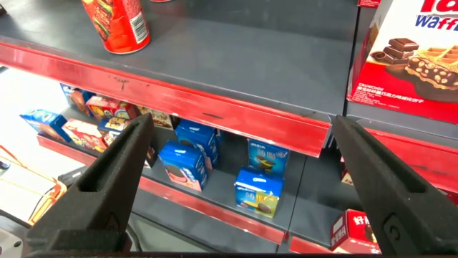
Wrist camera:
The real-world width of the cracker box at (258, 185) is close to 9.8 centimetres.
